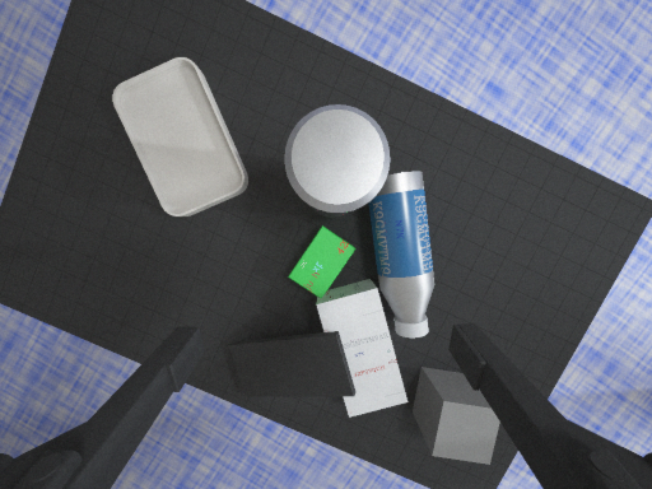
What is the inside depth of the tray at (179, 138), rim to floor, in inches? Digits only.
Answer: 0.4
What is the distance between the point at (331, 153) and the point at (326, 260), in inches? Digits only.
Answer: 5.1
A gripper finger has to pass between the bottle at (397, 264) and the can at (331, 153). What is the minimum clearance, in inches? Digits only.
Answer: 0.2
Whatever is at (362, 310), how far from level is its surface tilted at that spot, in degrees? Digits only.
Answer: 0
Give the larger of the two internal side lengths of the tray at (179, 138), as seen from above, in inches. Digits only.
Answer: 5.1
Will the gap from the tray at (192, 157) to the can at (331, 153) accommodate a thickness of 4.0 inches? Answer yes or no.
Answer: No
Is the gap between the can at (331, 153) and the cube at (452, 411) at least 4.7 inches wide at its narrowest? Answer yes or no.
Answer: Yes
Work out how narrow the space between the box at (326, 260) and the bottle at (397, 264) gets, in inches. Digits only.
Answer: 0.7
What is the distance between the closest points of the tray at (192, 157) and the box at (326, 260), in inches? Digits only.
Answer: 3.4
